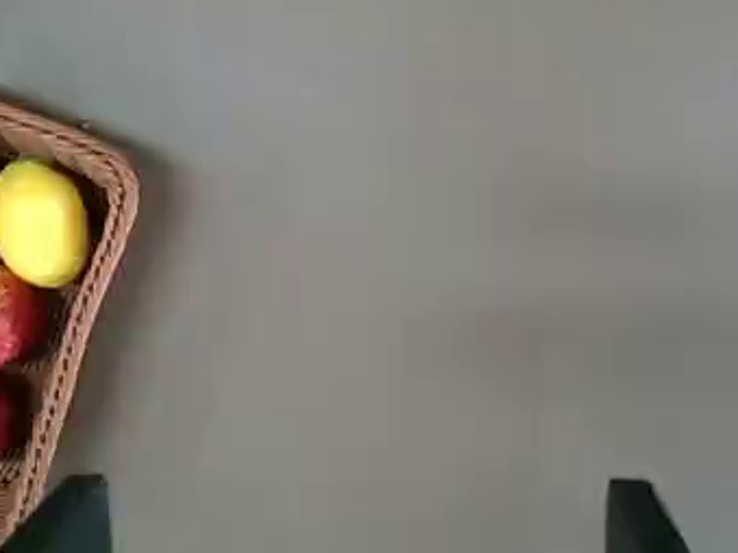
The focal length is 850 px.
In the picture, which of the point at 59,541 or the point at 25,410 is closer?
the point at 59,541

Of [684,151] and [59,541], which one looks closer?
[59,541]

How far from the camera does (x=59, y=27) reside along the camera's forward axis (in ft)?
1.909

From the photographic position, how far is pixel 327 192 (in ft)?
1.939

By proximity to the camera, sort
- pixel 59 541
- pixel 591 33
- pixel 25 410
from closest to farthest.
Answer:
pixel 59 541 → pixel 591 33 → pixel 25 410

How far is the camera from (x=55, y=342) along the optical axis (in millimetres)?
595

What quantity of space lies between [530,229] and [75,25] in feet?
1.135

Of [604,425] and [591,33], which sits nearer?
[591,33]

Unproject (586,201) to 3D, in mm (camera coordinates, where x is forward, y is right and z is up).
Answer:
(582, 152, 53)

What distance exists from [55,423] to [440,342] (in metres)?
0.261

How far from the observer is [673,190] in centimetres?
57.8

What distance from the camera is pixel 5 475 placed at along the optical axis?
624mm

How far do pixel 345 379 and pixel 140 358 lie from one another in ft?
0.482

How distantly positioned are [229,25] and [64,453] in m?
0.330

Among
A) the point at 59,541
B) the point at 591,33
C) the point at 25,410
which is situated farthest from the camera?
the point at 25,410

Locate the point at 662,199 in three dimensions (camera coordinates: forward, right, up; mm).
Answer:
(579, 206, 54)

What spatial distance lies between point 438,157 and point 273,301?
15.4 cm

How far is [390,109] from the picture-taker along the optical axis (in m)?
0.580

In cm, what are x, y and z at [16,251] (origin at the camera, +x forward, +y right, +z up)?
(54.2, -22.2, 1.7)

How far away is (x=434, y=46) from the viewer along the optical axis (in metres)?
0.571

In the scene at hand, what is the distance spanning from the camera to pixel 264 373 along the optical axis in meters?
0.614

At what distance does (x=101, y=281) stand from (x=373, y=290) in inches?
7.15

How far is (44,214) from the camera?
1.757ft
